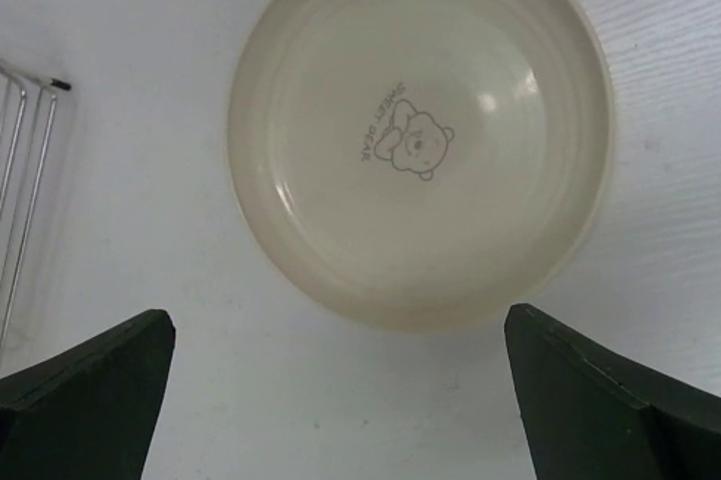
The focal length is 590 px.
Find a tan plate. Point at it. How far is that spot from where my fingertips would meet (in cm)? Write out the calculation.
Where the fingertips would meet: at (337, 318), depth ≈ 14.9 cm
Tan plate: at (422, 114), depth ≈ 30.2 cm
Forward = object depth - fingertip depth = 30.2 - 14.9 = 15.3 cm
Right of the fingertips ≈ 3.8 cm
Down from the fingertips ≈ -8.6 cm
Distance = sqrt(forward^2 + right^2 + down^2) = sqrt(15.3^2 + 3.8^2 + (-8.6)^2) = 18.0 cm
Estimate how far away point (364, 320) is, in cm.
31.2
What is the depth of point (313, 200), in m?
0.334
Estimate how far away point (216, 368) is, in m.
0.378
